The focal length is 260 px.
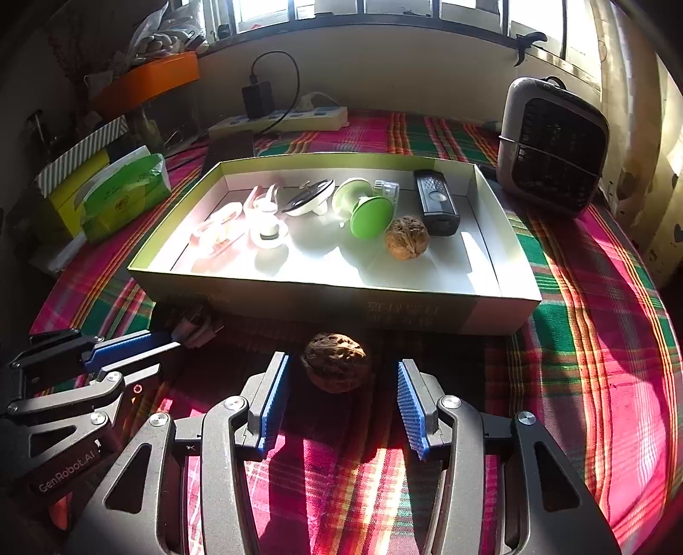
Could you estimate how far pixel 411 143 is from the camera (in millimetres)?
311

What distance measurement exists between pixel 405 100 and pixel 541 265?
42.3 centimetres

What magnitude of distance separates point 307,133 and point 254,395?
37.9 cm

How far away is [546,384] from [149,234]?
352 mm

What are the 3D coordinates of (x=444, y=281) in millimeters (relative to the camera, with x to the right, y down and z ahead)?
(65, -3, 154)

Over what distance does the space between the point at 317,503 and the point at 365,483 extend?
0.023 m

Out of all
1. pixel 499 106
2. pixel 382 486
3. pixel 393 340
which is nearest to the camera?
pixel 382 486

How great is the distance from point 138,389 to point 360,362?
4.17 inches

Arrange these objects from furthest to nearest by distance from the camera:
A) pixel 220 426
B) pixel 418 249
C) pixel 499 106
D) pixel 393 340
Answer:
pixel 499 106 → pixel 418 249 → pixel 393 340 → pixel 220 426

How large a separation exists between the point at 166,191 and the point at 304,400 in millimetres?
294

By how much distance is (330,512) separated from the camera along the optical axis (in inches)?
3.19

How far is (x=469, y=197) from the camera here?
0.202 metres

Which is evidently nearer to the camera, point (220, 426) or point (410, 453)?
point (220, 426)

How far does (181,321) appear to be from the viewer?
0.129 m

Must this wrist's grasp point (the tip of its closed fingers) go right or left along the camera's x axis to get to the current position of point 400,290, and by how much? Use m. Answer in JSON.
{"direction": "right", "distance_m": 0.024}

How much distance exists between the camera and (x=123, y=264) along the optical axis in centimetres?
19.2

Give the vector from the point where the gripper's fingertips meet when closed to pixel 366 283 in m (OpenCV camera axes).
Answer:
(0.015, -0.038, 0.027)

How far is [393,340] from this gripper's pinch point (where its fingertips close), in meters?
0.028

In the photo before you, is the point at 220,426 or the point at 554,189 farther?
the point at 554,189

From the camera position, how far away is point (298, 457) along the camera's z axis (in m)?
0.099

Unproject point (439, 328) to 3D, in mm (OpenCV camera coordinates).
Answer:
(51, 21, 127)

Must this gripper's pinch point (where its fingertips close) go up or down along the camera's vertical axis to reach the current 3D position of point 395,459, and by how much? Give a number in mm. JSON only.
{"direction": "down", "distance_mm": 39}

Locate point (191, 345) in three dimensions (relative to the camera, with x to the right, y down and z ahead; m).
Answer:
(-0.083, 0.033, 0.129)

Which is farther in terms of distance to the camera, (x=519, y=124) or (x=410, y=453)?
(x=519, y=124)

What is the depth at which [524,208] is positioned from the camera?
8.11 inches

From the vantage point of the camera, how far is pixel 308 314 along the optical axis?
13.3 centimetres

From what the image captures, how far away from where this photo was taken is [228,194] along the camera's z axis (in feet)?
0.779
